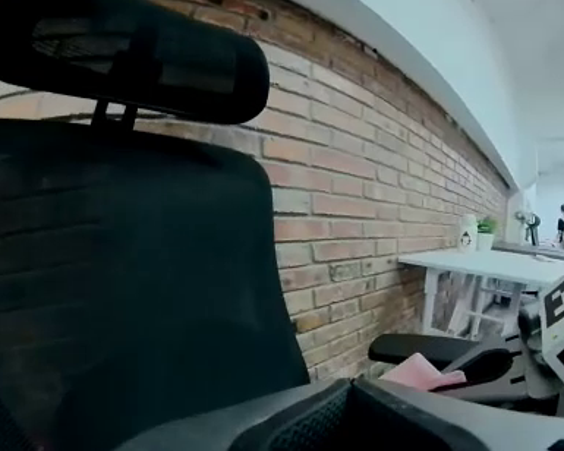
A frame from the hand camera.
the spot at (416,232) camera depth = 79 cm
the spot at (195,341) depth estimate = 29 cm
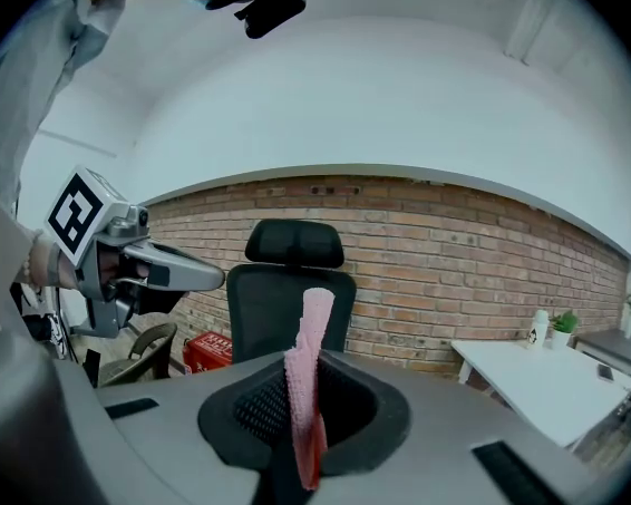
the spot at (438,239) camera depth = 67 cm
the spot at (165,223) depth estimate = 121 cm
